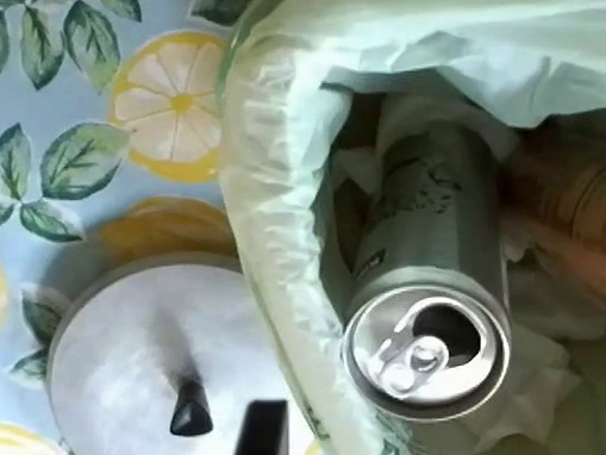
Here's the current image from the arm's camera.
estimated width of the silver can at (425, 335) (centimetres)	5
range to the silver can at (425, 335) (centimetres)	28
